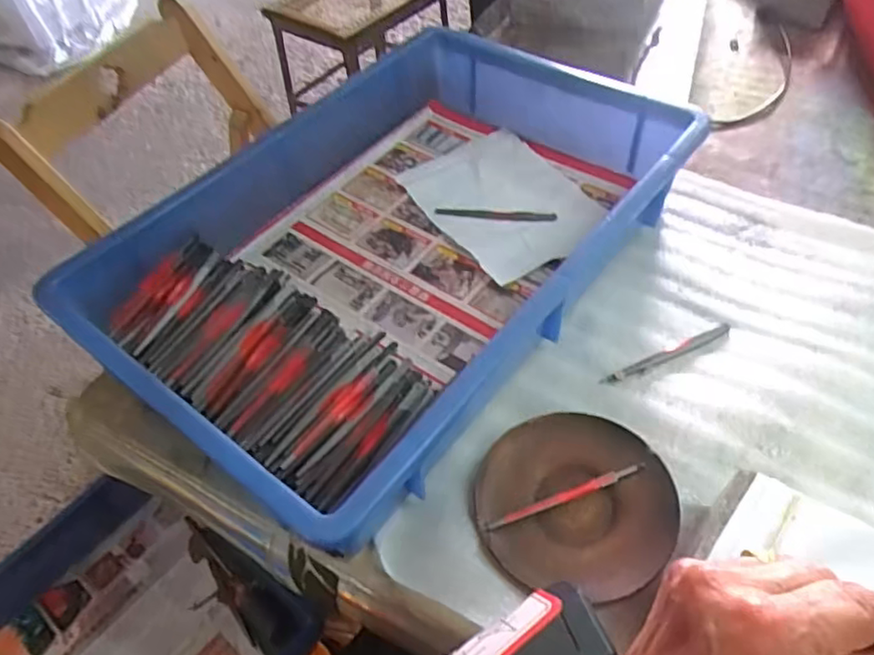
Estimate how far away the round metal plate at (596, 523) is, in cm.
38.7
